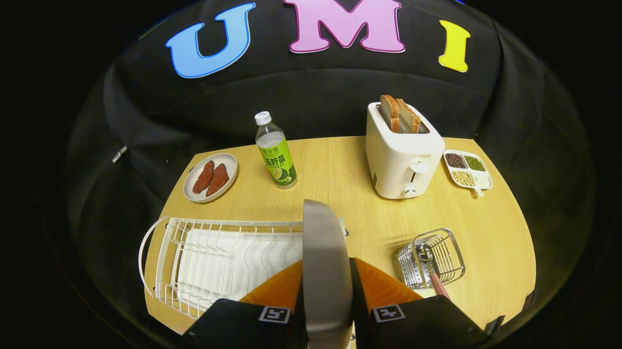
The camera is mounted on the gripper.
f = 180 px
Question: teleop here, will the green-labelled bottle @ column 276, row 151 fit between the pads at 10 centimeters open?
Answer: Yep

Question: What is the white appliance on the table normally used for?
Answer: Toasting bread

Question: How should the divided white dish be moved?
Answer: Keep it level so the contents don't spill

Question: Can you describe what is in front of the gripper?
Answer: A light wooden table stands in front of a black cloth backdrop with large colourful letters on it. On the table are a plate of reddish-brown food, a bottle, a white toaster with bread, a divided dish, a white rack and a small metal basket. The gripper is holding a pale object in the foreground.

